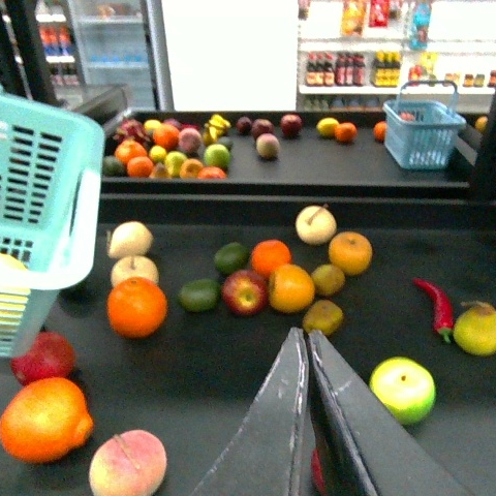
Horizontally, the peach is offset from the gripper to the left.
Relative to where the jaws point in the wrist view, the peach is 36.6 centimetres down.
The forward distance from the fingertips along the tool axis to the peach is 19.9 centimetres.
